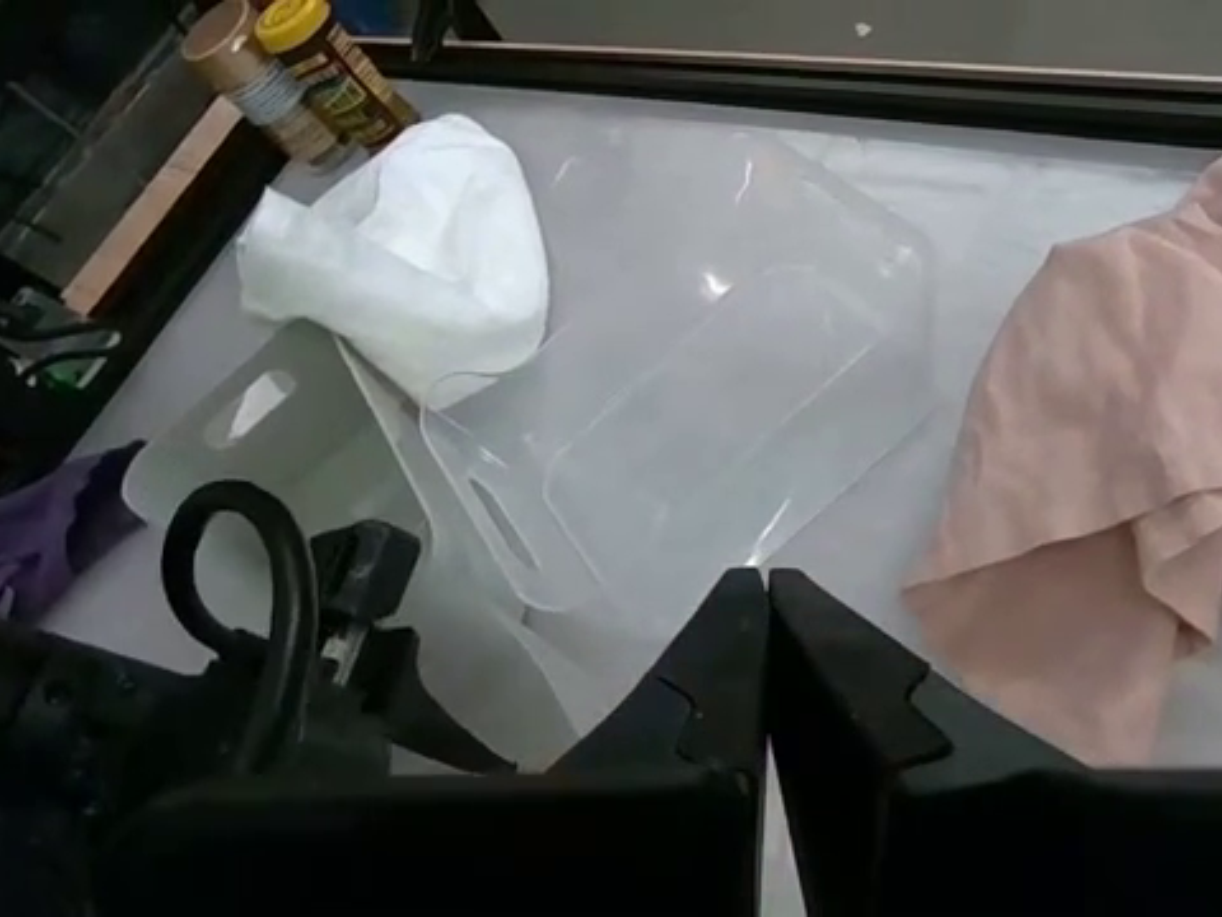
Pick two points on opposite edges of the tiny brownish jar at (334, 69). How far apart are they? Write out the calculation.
True size ≈ 4.8 cm
Endpoints: (306, 93), (359, 49)
Apparent size = √((359 − 306)² + (93 − 49)²) = 69 px
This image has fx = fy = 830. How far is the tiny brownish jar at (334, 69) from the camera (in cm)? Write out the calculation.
Depth = focal length × true size ÷ apparent size = 830 × 4.8 ÷ 69 = 57.7 cm
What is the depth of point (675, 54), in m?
0.517
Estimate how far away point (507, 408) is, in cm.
45.4
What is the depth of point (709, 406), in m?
0.402
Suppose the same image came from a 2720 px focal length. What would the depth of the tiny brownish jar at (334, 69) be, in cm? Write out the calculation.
Depth = focal length × true size ÷ apparent size = 2720 × 4.8 ÷ 69 = 189.2 cm
